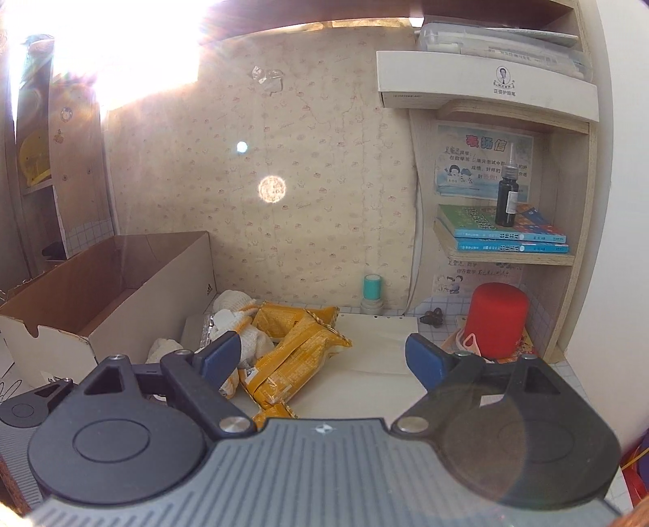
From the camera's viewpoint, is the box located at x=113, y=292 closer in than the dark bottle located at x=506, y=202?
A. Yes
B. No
B
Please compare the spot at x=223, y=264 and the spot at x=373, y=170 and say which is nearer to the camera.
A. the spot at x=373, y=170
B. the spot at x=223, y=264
A
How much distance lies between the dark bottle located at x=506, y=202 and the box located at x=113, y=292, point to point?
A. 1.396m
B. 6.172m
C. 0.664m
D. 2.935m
C
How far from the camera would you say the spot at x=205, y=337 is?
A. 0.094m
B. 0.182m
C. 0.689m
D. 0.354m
D
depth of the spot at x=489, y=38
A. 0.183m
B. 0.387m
A
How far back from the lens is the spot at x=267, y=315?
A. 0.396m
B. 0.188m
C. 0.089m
A
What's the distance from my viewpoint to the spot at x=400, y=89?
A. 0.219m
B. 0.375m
A
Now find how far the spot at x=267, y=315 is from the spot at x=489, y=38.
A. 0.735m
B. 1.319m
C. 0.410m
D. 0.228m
C
